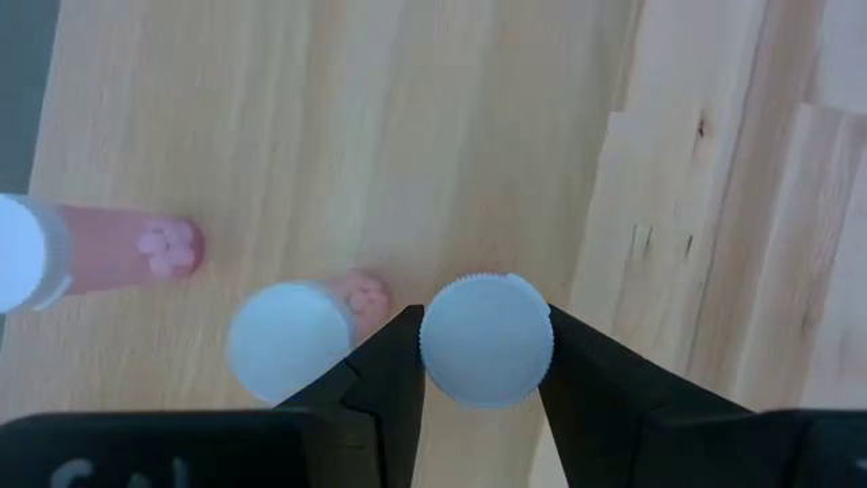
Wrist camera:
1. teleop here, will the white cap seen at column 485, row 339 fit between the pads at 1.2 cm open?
No
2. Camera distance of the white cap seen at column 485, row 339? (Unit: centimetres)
Roughly 8.5 cm.
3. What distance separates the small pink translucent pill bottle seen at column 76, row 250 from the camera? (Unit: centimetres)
Close to 9.8 cm.
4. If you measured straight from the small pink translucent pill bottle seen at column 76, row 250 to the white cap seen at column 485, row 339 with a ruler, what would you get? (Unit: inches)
Straight line: 3.7 in.
